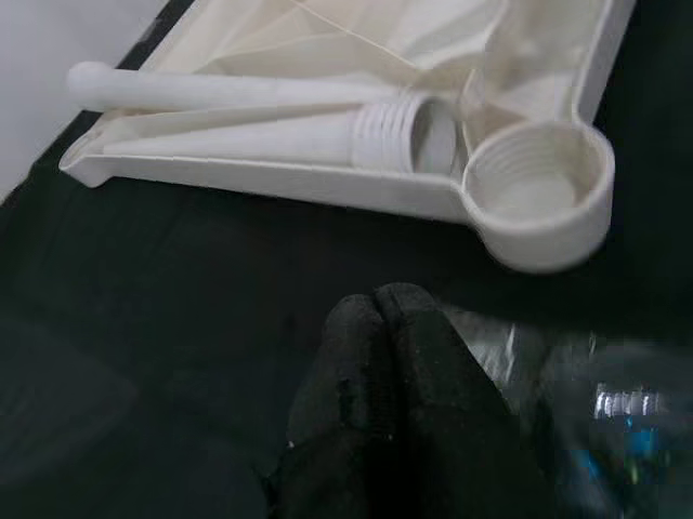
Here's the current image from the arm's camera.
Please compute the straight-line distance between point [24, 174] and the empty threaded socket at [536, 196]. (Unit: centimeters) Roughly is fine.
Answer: 64 cm
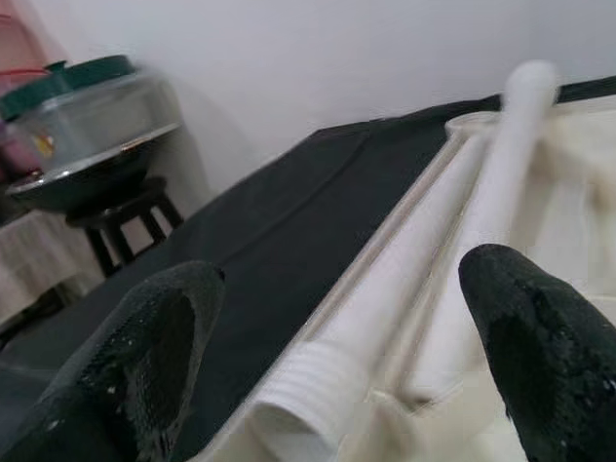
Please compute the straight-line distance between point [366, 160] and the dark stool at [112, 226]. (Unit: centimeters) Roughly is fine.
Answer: 66 cm
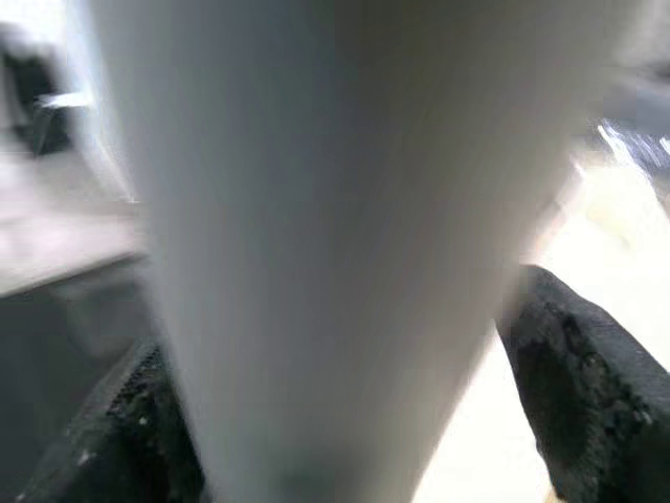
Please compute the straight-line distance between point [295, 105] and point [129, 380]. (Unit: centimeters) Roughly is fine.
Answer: 5 cm
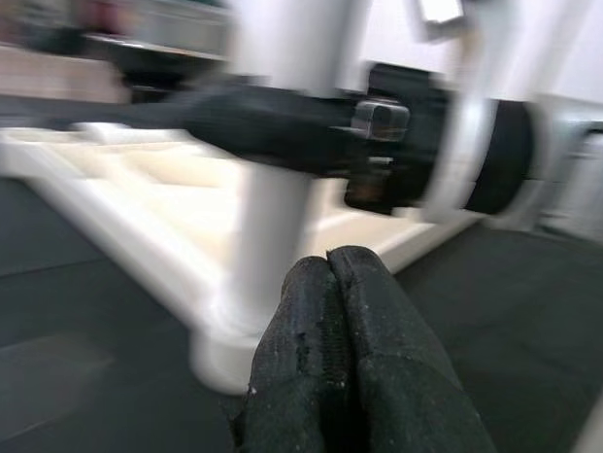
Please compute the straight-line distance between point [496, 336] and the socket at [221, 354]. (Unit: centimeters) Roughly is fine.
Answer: 23 cm
